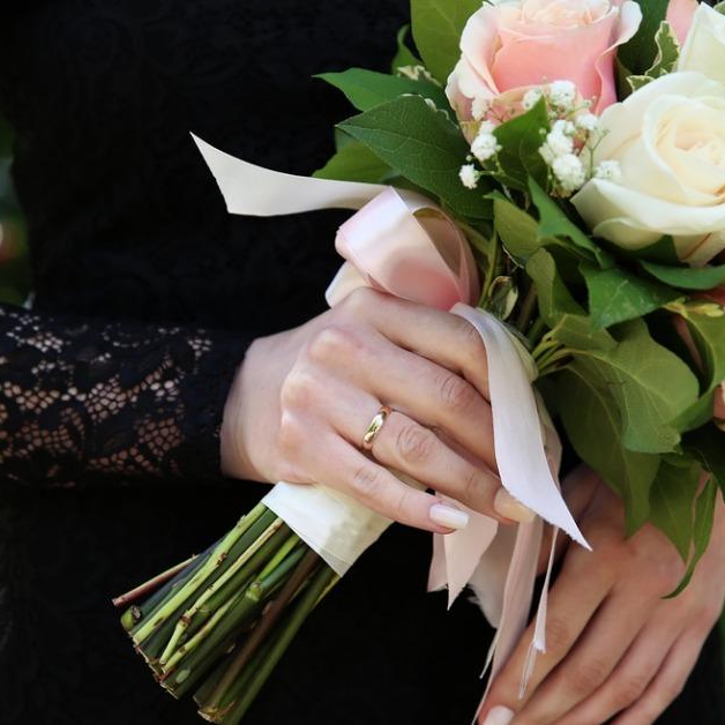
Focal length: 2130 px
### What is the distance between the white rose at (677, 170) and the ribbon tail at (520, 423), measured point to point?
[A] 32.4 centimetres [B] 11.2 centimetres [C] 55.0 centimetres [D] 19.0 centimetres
[B]

